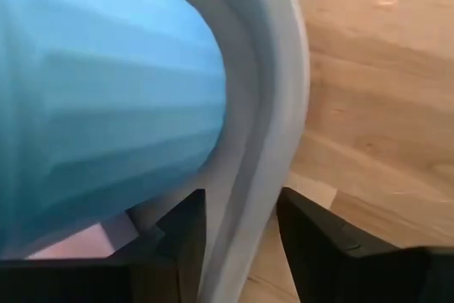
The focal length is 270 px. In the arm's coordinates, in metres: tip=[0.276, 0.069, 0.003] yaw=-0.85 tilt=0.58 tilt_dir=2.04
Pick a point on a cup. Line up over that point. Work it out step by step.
Cup: at (67, 109)
Going straight down, the gripper lands at: (242, 197)
Gap right in the picture ≈ -0.014 m
Gap up in the picture ≈ 0.037 m
Picture right, in the arm's axes = (cos(yaw), sin(yaw)) = (cos(-0.85), sin(-0.85)) = (0.660, -0.751)
Picture up, in the arm's axes = (-sin(yaw), cos(yaw)) = (0.751, 0.660)
Move = gap right × picture right + gap up × picture up = -0.014 × (0.660, -0.751) + 0.037 × (0.751, 0.660) = (0.019, 0.035) m
Goal = tip + move = (0.276, 0.069) + (0.019, 0.035) = (0.295, 0.104) m
Distance to move = √(0.019² + 0.035²) = 0.040 m
Lined up already (within 0.02 m)? 0.040 ≥ 0.02, so no
